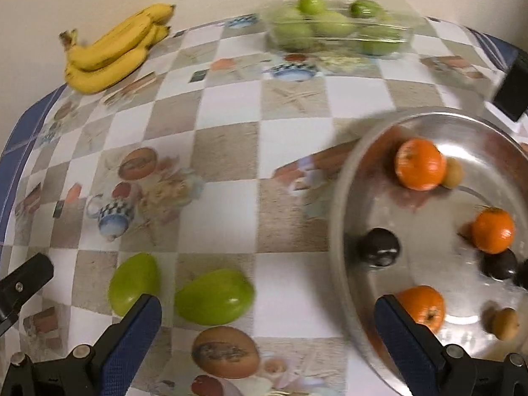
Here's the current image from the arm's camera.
the green fruit located at (219,296) est. width: 0.035 meters.
Euclidean distance the steel bowl located at (427,221) to the dark fruit located at (380,246): 0.056 meters.
sensor-to-steel bowl located at (427,221) distance: 0.173 meters.
